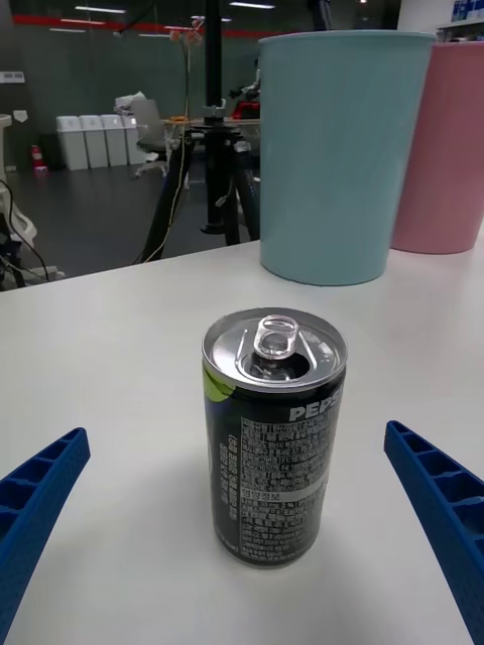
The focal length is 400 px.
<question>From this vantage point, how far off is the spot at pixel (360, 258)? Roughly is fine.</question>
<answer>0.4 meters</answer>
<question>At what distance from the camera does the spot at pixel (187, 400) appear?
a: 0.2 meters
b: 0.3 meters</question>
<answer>b</answer>
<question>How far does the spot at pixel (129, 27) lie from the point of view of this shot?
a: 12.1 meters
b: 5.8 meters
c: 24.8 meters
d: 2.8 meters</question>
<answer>b</answer>
